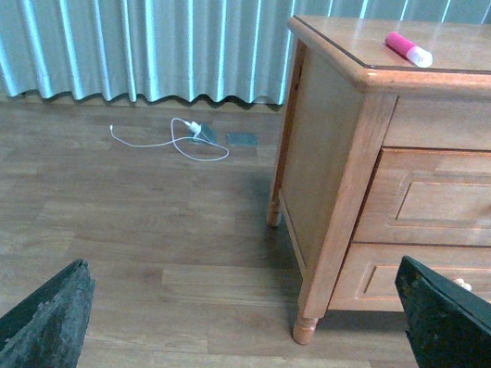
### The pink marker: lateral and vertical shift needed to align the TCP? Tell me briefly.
Just 224 millimeters right and 4 millimeters up.

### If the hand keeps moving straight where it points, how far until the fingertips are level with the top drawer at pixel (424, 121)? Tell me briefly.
334 millimeters.

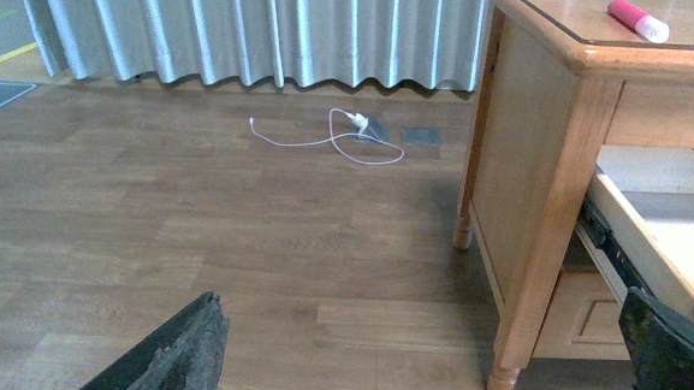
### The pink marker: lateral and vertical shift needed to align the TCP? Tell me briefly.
Just 223 millimeters right and 6 millimeters up.

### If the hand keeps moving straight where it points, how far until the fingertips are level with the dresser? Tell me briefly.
332 millimeters.

